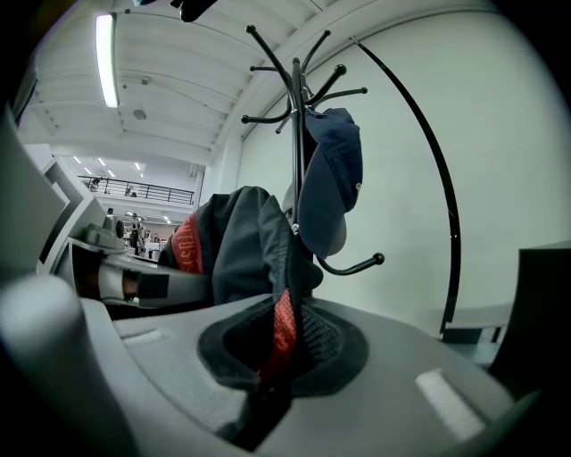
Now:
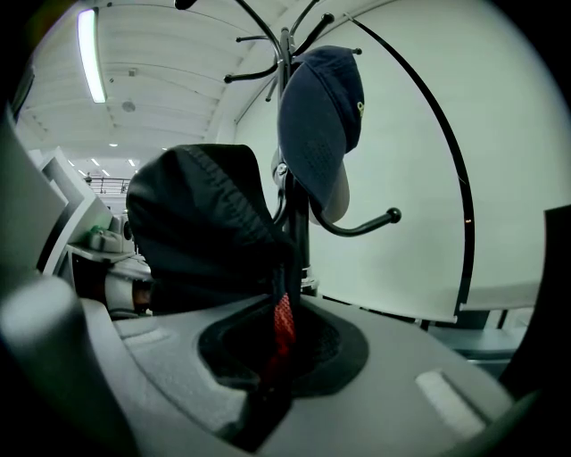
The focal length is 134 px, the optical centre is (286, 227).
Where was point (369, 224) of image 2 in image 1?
[358, 266]
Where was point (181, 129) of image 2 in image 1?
[189, 140]
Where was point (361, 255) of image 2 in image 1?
[357, 277]
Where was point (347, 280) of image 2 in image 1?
[344, 299]
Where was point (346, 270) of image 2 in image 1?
[343, 290]
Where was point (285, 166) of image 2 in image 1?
[297, 227]
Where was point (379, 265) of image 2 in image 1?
[372, 287]
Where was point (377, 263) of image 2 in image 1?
[371, 285]
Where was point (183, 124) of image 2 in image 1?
[191, 135]
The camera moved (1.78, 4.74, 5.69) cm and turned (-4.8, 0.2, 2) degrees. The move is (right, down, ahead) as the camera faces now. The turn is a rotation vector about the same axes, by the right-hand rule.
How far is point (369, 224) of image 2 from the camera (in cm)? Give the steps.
Same point in image 1: (358, 266)
Lens distortion: too large to triangulate
Depth by eye ≈ 15.1 cm
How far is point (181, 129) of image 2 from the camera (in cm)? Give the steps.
Same point in image 1: (189, 140)
Lens distortion: too large to triangulate
Depth by eye ≈ 175.4 cm
